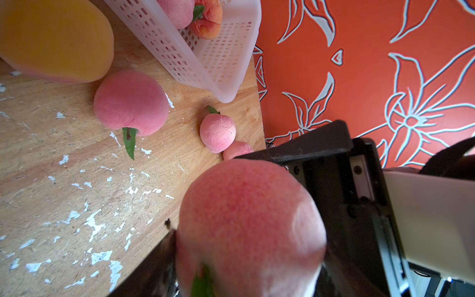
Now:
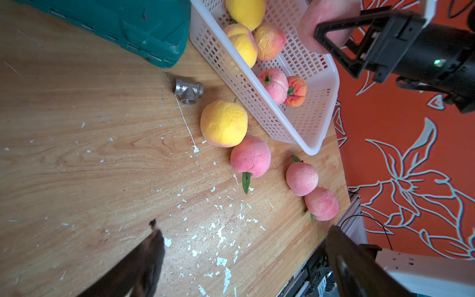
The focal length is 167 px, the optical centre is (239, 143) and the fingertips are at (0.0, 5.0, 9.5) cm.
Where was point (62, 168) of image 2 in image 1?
out of view
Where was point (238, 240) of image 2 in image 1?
[130, 221]
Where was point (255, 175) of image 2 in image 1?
[144, 132]
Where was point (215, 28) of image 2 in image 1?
out of view
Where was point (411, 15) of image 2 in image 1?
out of view
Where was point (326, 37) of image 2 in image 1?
out of view
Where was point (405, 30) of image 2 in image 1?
out of view
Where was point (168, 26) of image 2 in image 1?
out of view
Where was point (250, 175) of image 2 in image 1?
[134, 131]
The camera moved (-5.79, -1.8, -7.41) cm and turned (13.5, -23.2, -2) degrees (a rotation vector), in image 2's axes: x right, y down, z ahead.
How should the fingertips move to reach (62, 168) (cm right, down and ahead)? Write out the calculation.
Match in image 1: out of view, so can't triangulate
Estimated depth: about 19.5 cm
Right of the camera: about -20.9 cm
Down from the camera: about 2.7 cm
From the fingertips = (right, down, depth) - fingertips = (-20.9, 2.7, 19.5) - (0.0, 5.0, 9.5) = (-20.9, -2.3, 10.0) cm
Between the fingers? no
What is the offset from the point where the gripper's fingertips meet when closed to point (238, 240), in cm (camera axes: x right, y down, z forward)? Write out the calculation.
Match in image 1: (130, 221)
Lens distortion: small
Without the rotation = (130, 221) rotated by (-13.5, 23.2, 2) degrees = (199, 254)
Disparity in x = 199 - 238 = -39 px
Pixels from centre = 199 - 239 = -40 px
Depth = (focal length * move right - pixels from centre * move ahead) / disparity = (167 * (-5.79) - (-40) * (-7.41)) / (-39) = (-966.93 - 296.4) / (-39) = -1263.33 / (-39) = 32.4 cm
Right of the camera: about -0.3 cm
Down from the camera: about 17.7 cm
From the fingertips = (right, down, depth) - fingertips = (-0.3, 17.7, 32.4) - (0.0, 5.0, 9.5) = (-0.3, 12.7, 22.9) cm
Between the fingers? no
